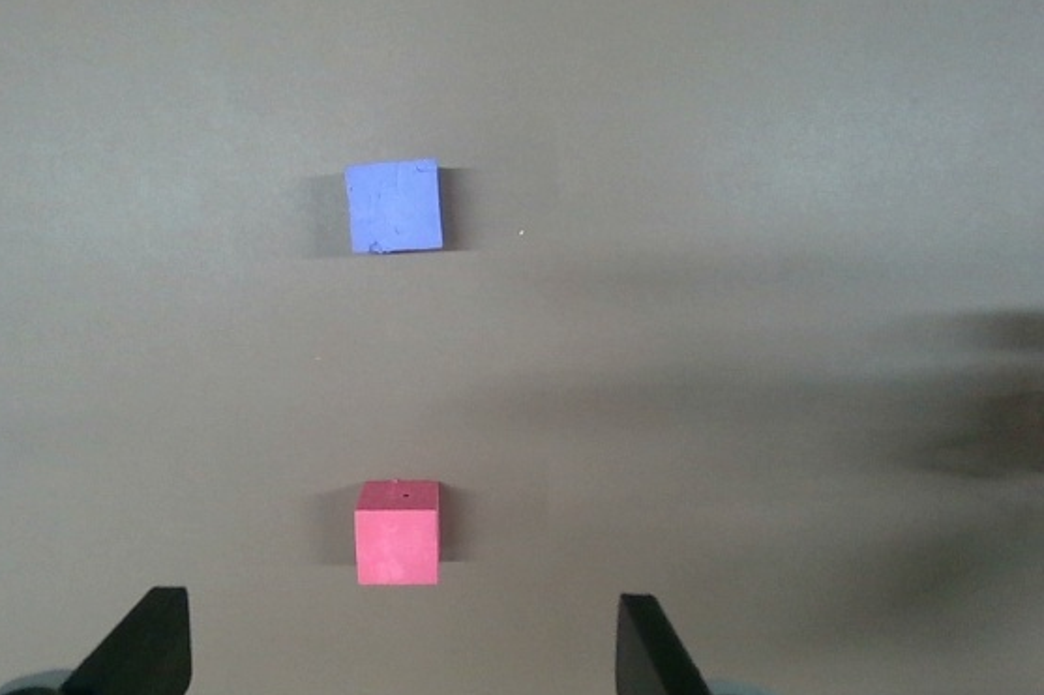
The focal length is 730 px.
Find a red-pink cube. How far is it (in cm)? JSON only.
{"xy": [396, 519], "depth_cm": 53.1}
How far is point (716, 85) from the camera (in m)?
0.53
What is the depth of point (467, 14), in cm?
51.9
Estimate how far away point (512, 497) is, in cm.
58.4
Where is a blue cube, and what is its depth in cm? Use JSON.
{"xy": [392, 193], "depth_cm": 48.6}
